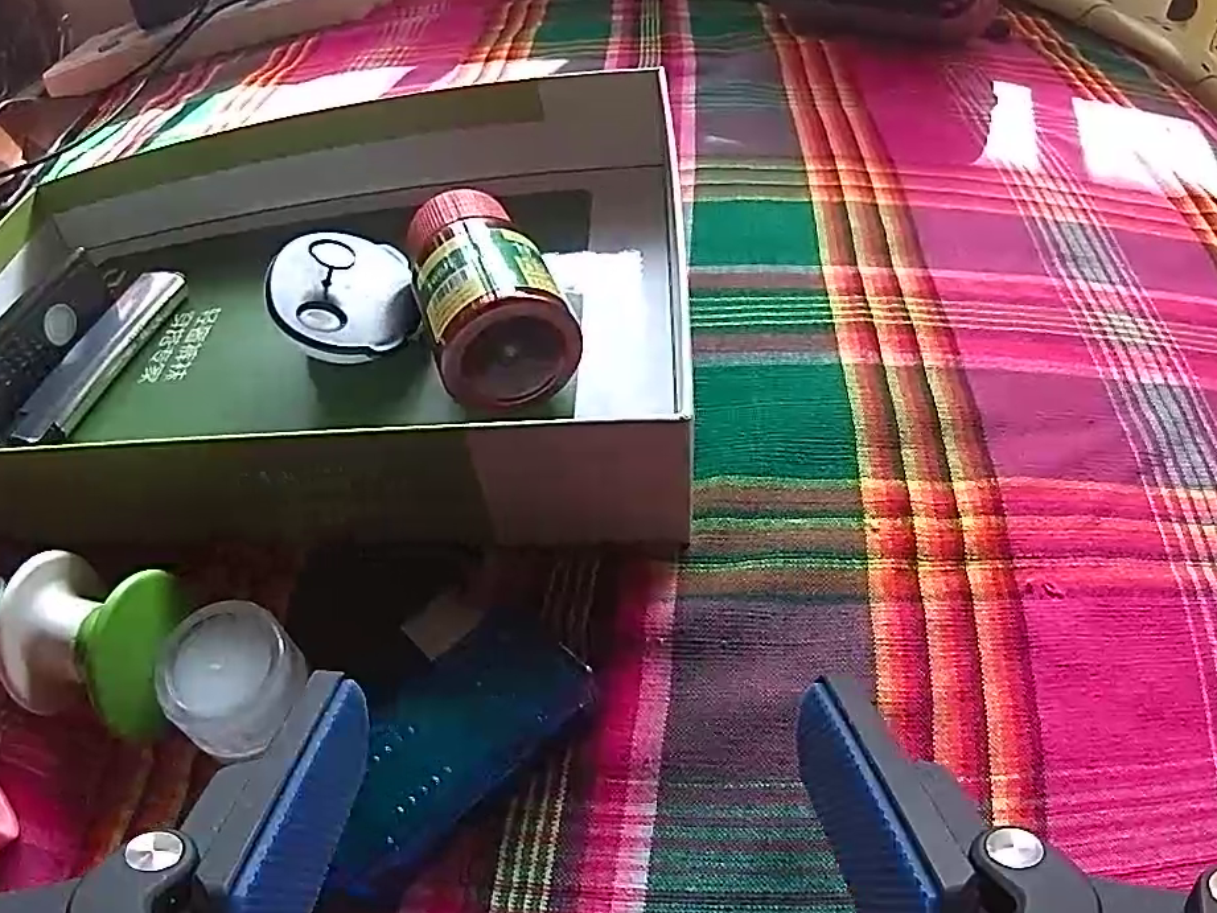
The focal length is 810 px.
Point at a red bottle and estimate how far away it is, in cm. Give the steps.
Position in the image: (497, 293)
Edges: (422, 327), (551, 271)
Span in the image = sqrt((551 - 422)^2 + (327 - 271)^2) = 141 px
Actual span: about 3.0 cm
Depth = focal length * actual span / span in the image = 810 * 3.0 / 141 = 17.2 cm
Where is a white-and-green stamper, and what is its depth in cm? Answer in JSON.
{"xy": [94, 641], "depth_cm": 12.1}
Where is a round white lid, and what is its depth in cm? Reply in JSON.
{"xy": [337, 293], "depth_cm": 19.6}
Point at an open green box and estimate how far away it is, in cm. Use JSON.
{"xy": [264, 481], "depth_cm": 14.8}
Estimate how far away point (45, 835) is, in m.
0.128
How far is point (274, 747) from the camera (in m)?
0.093
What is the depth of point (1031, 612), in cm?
13.7
